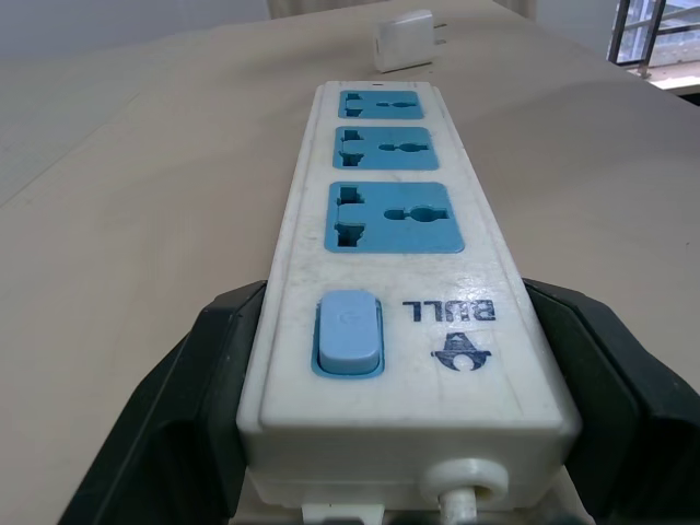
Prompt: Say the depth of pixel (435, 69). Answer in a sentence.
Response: Its depth is about 0.344 metres.

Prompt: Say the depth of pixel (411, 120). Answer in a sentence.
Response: Its depth is about 0.166 metres.

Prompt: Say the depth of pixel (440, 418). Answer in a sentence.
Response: Its depth is about 0.067 metres.

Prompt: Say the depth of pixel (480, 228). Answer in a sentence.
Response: Its depth is about 0.106 metres.

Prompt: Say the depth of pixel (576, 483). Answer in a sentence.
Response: Its depth is about 0.067 metres.

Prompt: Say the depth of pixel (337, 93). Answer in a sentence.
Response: Its depth is about 0.193 metres.

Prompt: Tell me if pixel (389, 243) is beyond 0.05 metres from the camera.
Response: yes

